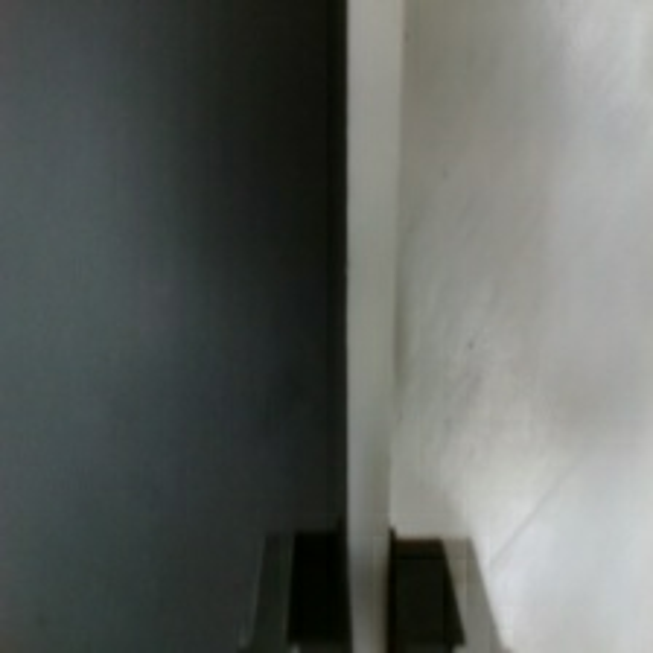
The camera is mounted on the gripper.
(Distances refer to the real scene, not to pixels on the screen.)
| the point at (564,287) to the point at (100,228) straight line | 0.099 meters |
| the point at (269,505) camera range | 0.118 meters |
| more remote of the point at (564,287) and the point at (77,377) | the point at (77,377) |
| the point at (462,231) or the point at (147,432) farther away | the point at (147,432) |
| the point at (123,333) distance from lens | 0.109 meters |
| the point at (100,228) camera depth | 0.104 meters |
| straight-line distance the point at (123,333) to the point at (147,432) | 0.016 meters |
